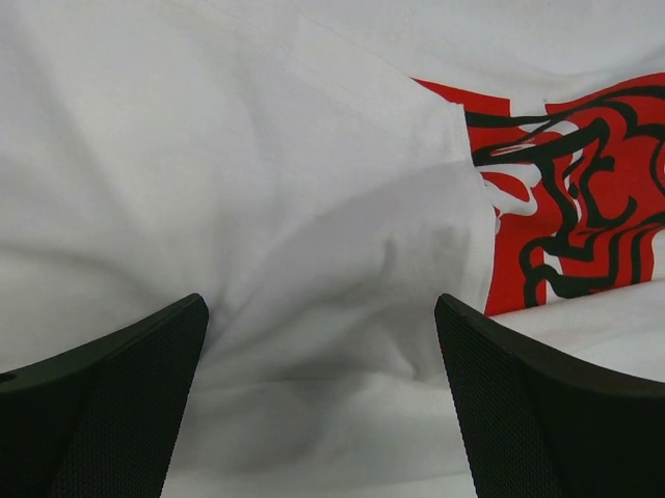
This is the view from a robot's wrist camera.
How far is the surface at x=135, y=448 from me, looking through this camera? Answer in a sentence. It's about 9.9 centimeters away.
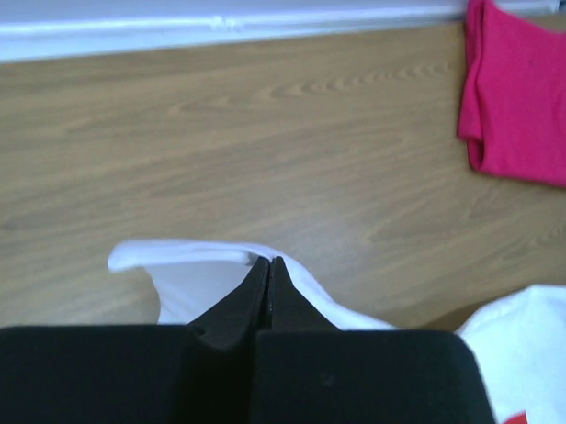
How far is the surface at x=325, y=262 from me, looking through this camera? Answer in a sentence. It's about 34.7 centimeters away.
